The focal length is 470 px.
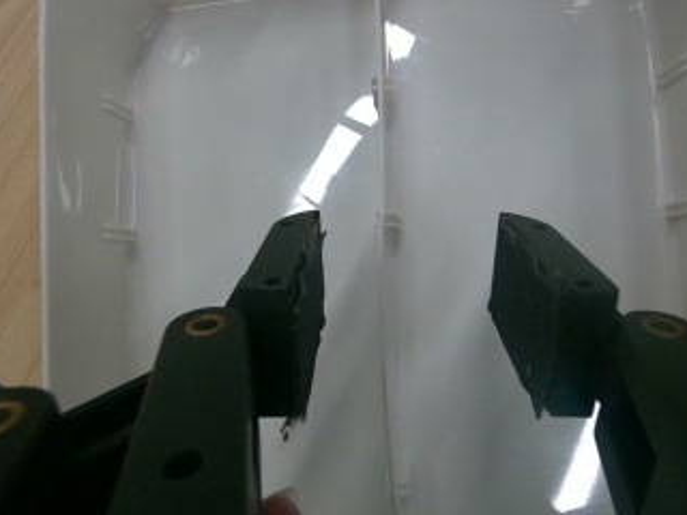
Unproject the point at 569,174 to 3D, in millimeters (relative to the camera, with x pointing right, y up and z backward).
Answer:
(66, 24, -131)

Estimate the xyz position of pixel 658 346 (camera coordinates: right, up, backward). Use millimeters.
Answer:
(47, -13, -66)

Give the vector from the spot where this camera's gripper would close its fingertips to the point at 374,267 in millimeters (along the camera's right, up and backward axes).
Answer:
(-10, 4, -28)

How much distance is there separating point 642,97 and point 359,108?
84 mm

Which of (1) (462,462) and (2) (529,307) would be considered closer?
(2) (529,307)

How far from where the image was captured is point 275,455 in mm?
146

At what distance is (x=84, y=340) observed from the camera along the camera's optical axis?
136 millimetres

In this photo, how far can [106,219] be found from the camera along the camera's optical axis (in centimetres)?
14.4

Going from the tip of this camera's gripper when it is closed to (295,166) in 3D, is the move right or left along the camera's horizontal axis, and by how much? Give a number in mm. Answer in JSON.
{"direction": "left", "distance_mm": 34}

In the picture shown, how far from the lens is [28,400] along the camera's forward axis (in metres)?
0.06

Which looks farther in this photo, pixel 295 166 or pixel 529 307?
pixel 295 166

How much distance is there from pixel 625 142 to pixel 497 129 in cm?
3.8

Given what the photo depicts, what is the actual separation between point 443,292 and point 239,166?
74 mm

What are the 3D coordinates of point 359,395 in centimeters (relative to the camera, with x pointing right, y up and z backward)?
(0.5, -4.2, -14.2)

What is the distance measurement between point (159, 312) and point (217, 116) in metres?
0.07

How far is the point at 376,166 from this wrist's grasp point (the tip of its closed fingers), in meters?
0.04

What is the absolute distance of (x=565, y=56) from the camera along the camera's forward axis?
5.22 inches

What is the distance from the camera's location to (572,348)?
2.95 inches

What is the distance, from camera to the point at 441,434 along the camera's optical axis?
0.454 ft

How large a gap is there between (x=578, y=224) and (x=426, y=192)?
45 mm

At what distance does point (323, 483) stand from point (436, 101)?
12.1cm

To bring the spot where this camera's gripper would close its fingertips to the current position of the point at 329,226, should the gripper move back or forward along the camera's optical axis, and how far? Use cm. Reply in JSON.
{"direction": "forward", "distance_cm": 3.2}

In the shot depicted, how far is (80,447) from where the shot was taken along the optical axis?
0.07 metres

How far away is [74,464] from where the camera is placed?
6.7 centimetres

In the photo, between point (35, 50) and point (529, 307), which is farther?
point (35, 50)
